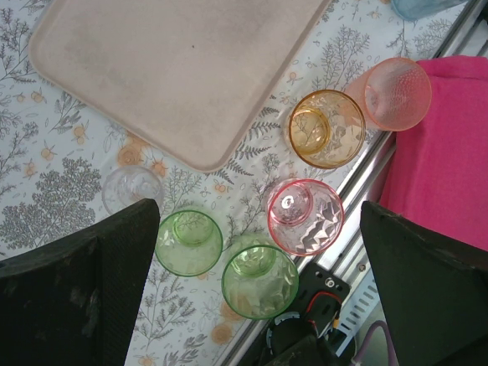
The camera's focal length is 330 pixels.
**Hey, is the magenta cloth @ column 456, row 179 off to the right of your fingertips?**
yes

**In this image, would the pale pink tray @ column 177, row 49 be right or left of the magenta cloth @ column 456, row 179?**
left

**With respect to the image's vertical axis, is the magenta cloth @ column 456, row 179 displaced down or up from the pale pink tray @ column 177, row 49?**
down

